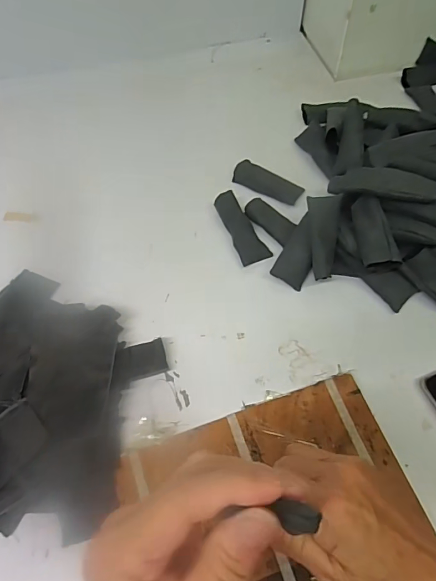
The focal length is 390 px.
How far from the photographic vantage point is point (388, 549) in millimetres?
198

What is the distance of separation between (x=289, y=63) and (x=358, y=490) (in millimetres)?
733

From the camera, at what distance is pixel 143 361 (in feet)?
1.372

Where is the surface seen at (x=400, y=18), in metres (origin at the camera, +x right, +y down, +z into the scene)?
(0.299, -0.446, 0.644)

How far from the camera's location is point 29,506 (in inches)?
14.44

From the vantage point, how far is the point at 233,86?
670mm

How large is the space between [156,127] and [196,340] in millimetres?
364

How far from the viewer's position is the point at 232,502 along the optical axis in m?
0.145

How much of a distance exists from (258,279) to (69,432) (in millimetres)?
268

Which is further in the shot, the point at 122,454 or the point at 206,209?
the point at 206,209

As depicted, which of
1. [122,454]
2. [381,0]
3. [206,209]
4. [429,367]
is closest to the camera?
[122,454]

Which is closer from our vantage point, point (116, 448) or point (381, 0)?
point (116, 448)

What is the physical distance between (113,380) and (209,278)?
17.0 cm

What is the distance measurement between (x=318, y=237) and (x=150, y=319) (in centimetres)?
22.0

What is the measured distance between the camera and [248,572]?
14.3cm

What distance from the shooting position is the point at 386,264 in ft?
1.410

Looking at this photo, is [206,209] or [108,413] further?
[206,209]

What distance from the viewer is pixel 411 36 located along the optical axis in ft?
2.208

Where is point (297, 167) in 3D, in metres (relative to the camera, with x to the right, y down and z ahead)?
(0.118, -0.184, 0.585)

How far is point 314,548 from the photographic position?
0.205 metres

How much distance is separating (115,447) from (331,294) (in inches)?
11.69

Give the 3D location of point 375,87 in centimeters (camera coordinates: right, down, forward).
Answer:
(26.8, -34.6, 67.1)

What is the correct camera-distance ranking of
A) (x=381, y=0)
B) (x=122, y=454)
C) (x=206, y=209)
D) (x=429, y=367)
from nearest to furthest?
(x=122, y=454), (x=429, y=367), (x=206, y=209), (x=381, y=0)
